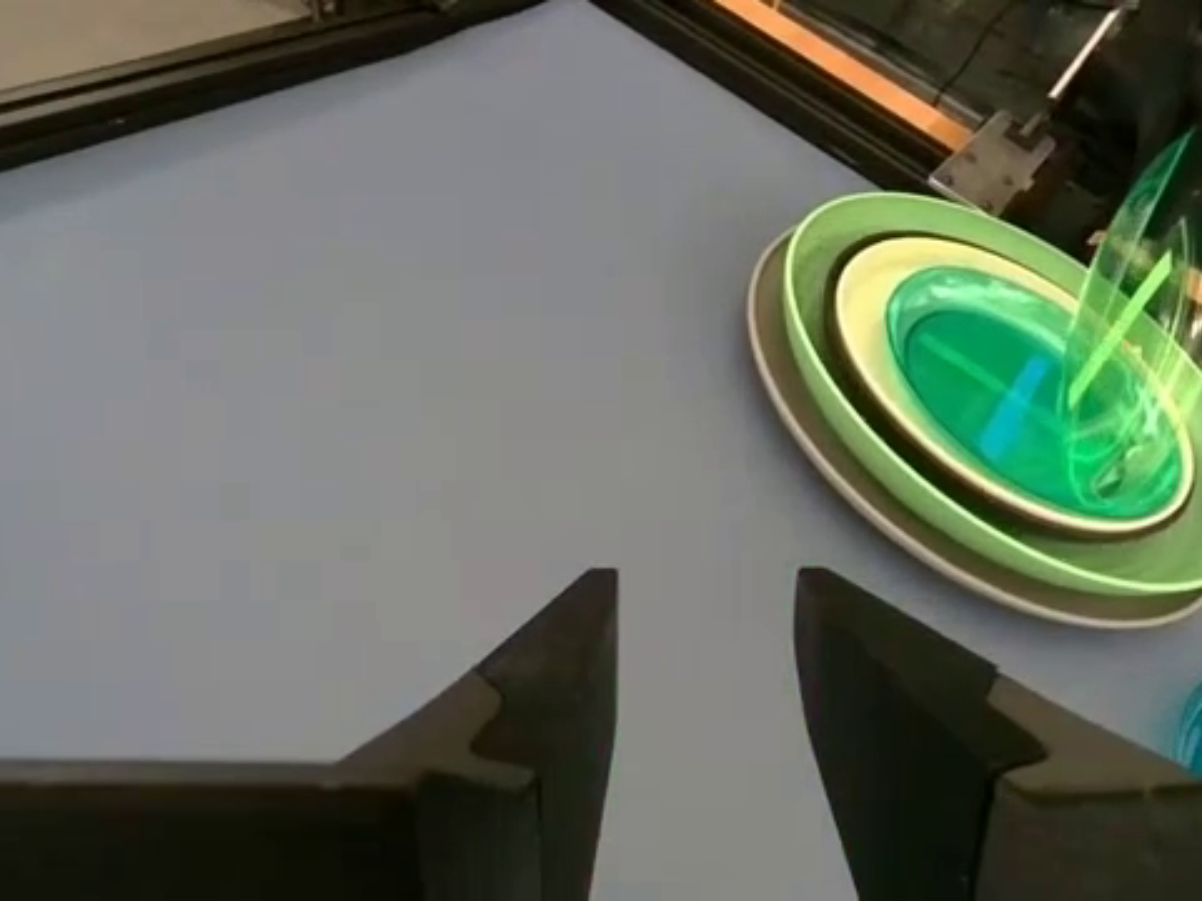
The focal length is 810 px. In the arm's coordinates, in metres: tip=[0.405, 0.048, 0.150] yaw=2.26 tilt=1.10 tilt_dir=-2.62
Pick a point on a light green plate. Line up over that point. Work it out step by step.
Light green plate: pixel (1180, 559)
Where the gripper would land: (483, 889)
Error right in the picture ≈ 0.281 m
Error up in the picture ≈ 0.144 m
Picture right, in the arm's axes = (cos(yaw), sin(yaw)) = (cos(2.26), sin(2.26)) = (-0.636, 0.772)
Picture up, in the arm's axes = (-sin(yaw), cos(yaw)) = (-0.772, -0.636)
Move = error right · picture right + error up · picture up = 0.281 · (-0.636, 0.772) + 0.144 · (-0.772, -0.636) = (-0.290, 0.125) m
New position = tip + move = (0.405, 0.048) + (-0.290, 0.125) = (0.115, 0.173) m
Distance to move = √((-0.290)² + 0.125²) = 0.316 m
Lined up before the move (within 0.02 m)? 0.316 ≥ 0.02, so no
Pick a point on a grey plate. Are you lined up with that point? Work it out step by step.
Grey plate: pixel (1098, 611)
Where the gripper would land: (483, 889)
Error right in the picture ≈ 0.233 m
Error up in the picture ≈ 0.115 m
Picture right, in the arm's axes = (cos(yaw), sin(yaw)) = (cos(2.26), sin(2.26)) = (-0.636, 0.772)
Picture up, in the arm's axes = (-sin(yaw), cos(yaw)) = (-0.772, -0.636)
Move = error right · picture right + error up · picture up = 0.233 · (-0.636, 0.772) + 0.115 · (-0.772, -0.636) = (-0.237, 0.107) m
New position = tip + move = (0.405, 0.048) + (-0.237, 0.107) = (0.168, 0.155) m
Distance to move = √((-0.237)² + 0.107²) = 0.260 m
Lined up (within 0.02 m)? 0.260 ≥ 0.02, so no
